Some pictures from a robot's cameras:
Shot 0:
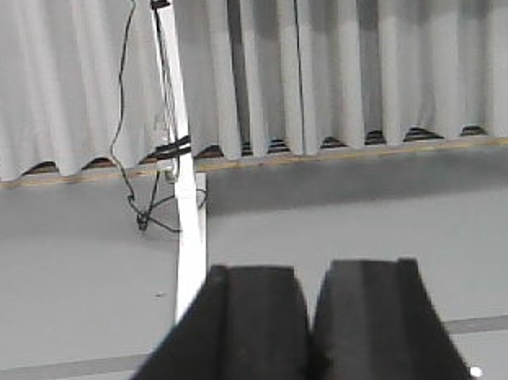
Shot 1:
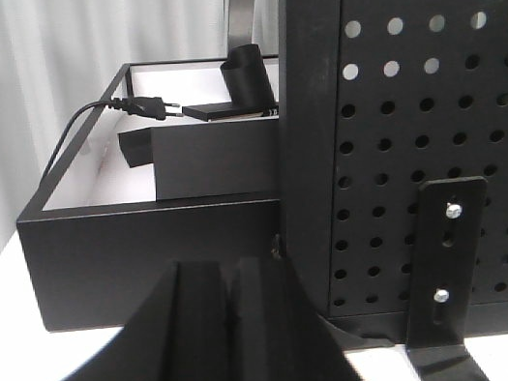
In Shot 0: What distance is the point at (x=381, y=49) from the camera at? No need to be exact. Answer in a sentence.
The camera is 2.1 metres from the point at (x=381, y=49).

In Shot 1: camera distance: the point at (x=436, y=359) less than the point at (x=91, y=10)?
yes

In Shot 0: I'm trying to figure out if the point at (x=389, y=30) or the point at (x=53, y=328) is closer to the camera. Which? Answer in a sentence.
The point at (x=53, y=328) is closest.

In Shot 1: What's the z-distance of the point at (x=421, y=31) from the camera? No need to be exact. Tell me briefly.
Estimated at 0.2 metres.

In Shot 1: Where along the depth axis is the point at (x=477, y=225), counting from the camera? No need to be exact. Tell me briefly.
0.2 metres, roughly.

